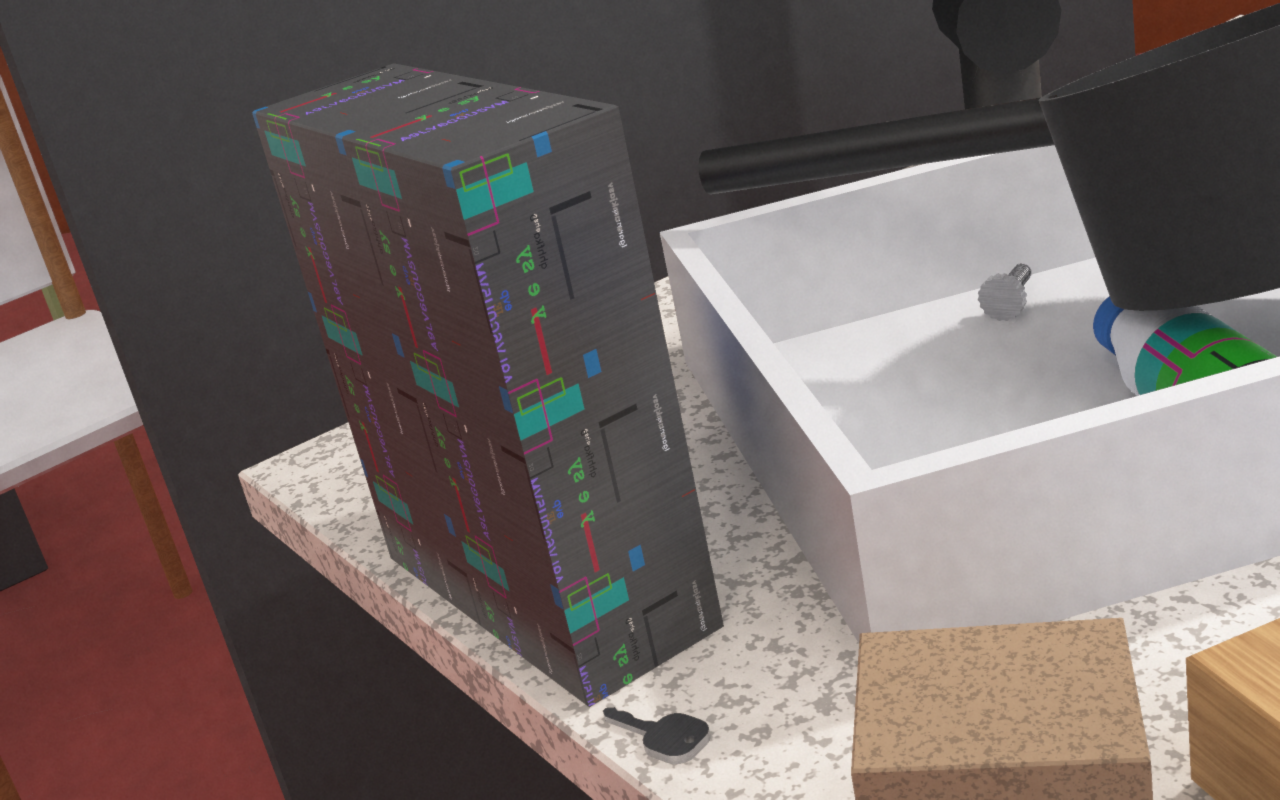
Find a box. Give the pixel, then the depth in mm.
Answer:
[502, 360], 500 mm

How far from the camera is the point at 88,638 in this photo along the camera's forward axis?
2.22 m

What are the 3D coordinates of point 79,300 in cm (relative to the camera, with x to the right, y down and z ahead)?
(-76.1, -13.5, 207.2)

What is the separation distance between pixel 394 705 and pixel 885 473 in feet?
1.96

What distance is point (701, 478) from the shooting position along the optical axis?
0.70 metres

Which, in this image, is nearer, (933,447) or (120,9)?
(933,447)

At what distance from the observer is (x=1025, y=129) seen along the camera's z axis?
678mm

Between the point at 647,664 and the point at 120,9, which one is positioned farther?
the point at 120,9

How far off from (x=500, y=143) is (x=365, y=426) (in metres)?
0.19

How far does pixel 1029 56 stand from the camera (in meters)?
0.92

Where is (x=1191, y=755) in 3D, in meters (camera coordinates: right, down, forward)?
(0.168, 0.108, 0.465)

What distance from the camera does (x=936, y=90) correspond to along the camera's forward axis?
3.873 ft

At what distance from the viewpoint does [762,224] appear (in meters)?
0.78

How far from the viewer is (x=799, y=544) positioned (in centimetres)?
63.0

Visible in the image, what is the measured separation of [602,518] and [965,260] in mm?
349

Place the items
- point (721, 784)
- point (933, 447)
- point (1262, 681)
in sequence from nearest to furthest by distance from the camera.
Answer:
point (1262, 681)
point (721, 784)
point (933, 447)

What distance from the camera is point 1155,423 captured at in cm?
52.9

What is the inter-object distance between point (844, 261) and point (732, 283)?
0.06 meters
